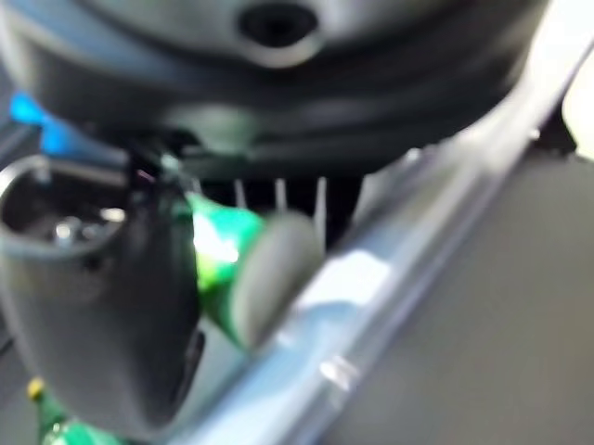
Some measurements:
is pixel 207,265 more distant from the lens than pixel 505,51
Yes.
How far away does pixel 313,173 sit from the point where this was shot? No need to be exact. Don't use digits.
Seven centimetres.
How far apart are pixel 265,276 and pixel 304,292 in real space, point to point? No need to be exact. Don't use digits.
Two centimetres.
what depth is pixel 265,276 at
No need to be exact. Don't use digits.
Eight centimetres.
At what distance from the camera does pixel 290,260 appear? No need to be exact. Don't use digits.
Nine centimetres.
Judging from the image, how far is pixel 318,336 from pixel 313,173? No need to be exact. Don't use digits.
Five centimetres.
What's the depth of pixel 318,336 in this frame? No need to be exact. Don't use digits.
Nine centimetres.
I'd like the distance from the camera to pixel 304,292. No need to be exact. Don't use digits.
Ten centimetres.
